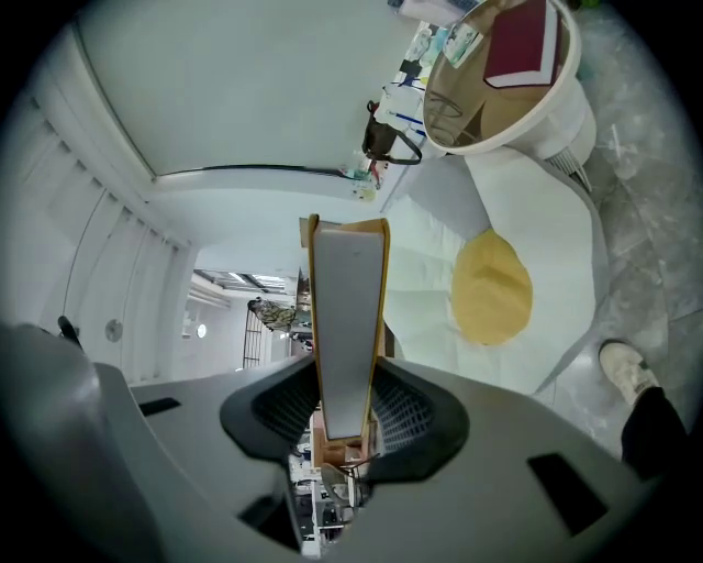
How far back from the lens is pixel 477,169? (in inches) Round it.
It's 17 inches away.
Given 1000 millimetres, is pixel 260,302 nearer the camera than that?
No
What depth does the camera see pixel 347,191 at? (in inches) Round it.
Roughly 53 inches.
